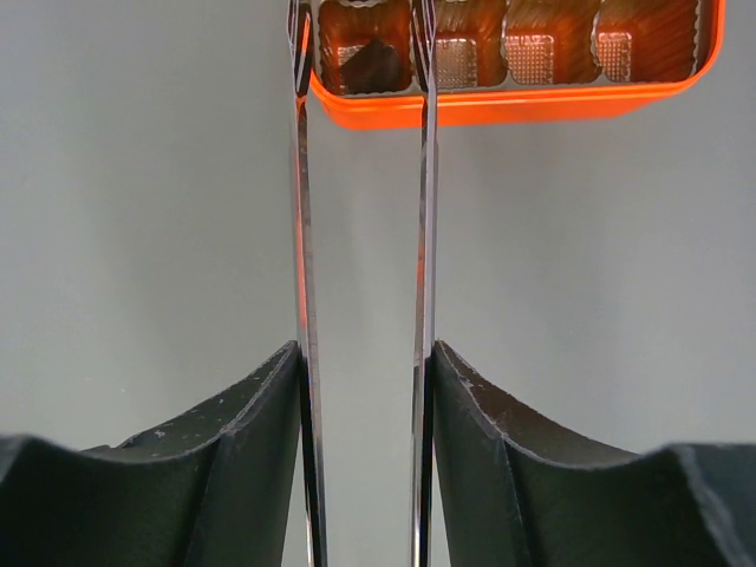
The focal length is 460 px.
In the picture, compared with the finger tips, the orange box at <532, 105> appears higher.
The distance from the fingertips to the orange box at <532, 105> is 14.9 centimetres.
